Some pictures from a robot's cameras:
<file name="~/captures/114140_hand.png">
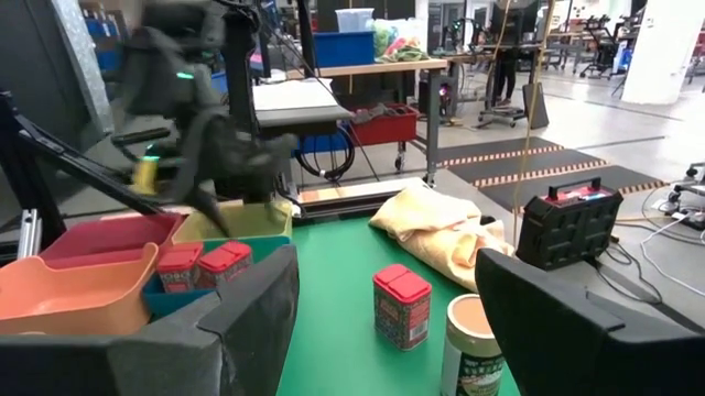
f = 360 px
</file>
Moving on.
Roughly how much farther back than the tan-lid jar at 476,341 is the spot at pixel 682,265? 161.3 cm
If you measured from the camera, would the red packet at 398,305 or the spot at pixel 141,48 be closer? the spot at pixel 141,48
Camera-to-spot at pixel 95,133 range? 369.6 cm
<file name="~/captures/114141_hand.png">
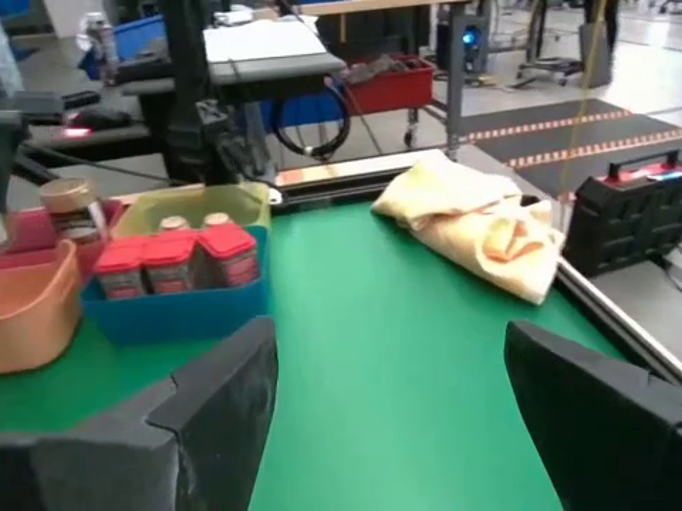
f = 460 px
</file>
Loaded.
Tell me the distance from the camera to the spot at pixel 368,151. 300.7 cm
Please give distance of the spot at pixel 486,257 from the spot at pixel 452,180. 15.3 cm
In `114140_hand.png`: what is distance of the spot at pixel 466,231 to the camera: 57.6 cm
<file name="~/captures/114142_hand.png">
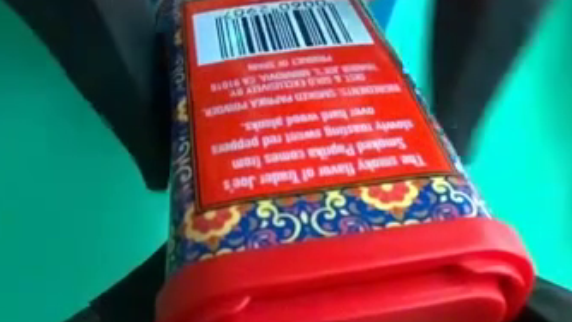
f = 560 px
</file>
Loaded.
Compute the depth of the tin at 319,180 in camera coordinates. 7.1 cm
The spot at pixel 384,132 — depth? 7.7 cm
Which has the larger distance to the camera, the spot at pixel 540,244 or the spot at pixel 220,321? the spot at pixel 540,244
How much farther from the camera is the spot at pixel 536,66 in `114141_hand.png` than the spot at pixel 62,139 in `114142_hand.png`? 418.2 cm
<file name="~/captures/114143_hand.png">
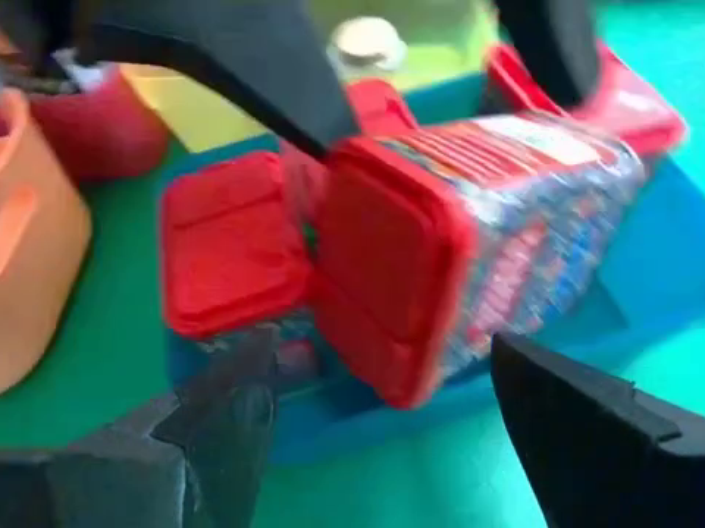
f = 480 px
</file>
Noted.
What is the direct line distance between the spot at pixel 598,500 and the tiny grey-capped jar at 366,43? 21.9 cm
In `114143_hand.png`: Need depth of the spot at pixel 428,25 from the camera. 30.6 cm
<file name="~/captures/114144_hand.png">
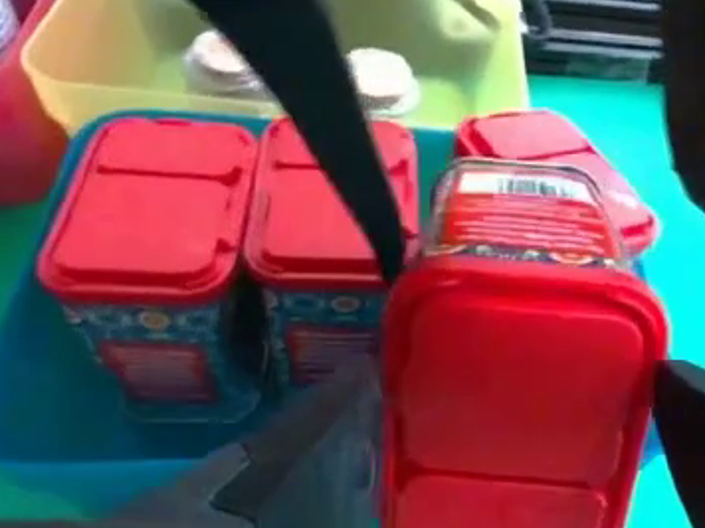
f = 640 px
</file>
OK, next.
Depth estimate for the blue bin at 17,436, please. 18.6 cm
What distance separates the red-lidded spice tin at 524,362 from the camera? 10.2 cm
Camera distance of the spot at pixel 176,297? 17.3 cm
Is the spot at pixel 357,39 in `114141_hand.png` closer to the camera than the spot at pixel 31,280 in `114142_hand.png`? no
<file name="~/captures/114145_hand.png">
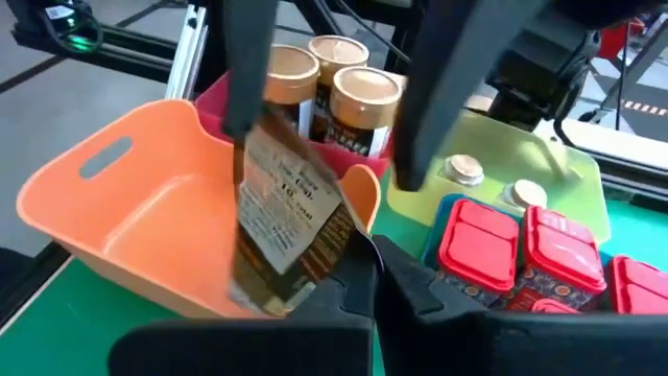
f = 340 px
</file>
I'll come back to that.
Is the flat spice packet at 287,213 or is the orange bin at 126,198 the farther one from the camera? the orange bin
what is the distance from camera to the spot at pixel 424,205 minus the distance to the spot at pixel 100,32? -13.7 cm
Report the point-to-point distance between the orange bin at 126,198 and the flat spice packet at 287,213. 21.9 cm
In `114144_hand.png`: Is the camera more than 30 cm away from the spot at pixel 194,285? no
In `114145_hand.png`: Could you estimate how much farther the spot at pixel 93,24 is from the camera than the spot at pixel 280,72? 17.6 cm
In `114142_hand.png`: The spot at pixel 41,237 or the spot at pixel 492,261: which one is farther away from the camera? the spot at pixel 41,237
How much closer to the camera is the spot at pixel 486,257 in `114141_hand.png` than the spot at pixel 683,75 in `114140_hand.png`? 411.3 cm
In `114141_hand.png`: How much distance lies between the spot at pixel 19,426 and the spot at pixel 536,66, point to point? 501.7 cm
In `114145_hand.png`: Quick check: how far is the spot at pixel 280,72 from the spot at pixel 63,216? 18.3 cm
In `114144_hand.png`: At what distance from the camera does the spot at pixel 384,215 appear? 11.4 cm
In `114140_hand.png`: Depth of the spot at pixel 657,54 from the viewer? 471.7 cm
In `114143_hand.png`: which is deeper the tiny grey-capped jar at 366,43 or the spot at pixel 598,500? the tiny grey-capped jar at 366,43
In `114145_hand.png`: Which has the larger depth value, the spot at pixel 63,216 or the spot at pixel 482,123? the spot at pixel 482,123
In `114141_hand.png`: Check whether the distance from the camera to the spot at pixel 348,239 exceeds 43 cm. yes
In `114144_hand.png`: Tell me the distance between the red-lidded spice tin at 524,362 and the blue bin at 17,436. 14.5 cm
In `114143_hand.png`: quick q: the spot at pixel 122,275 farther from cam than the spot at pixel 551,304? yes
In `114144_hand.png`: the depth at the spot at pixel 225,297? 17.8 cm
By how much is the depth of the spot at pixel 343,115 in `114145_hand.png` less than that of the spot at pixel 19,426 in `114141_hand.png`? 13.6 cm
